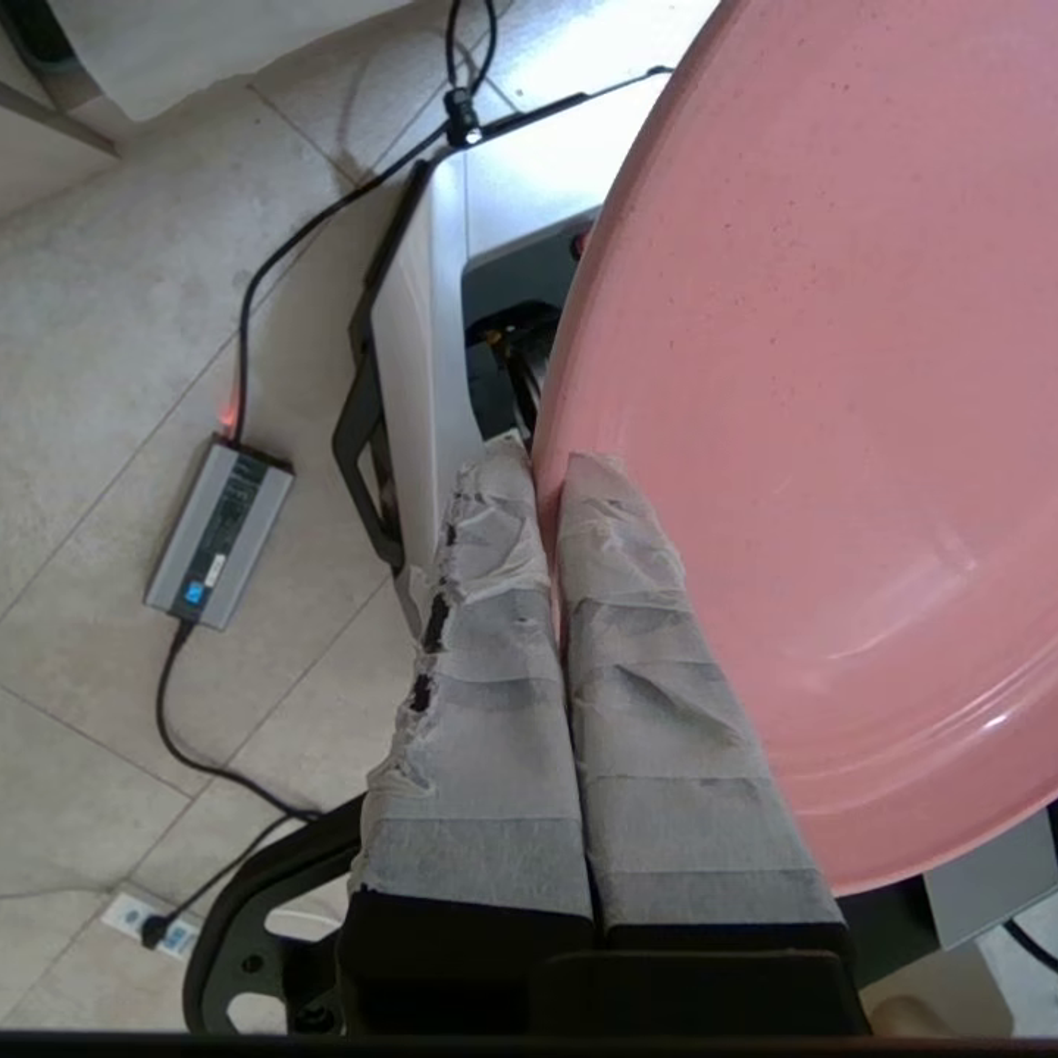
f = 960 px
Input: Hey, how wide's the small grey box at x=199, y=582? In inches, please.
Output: roughly 3.9 in
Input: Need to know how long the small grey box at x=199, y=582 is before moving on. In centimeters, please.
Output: roughly 21.3 cm
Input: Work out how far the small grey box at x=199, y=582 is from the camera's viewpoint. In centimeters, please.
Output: roughly 109.9 cm
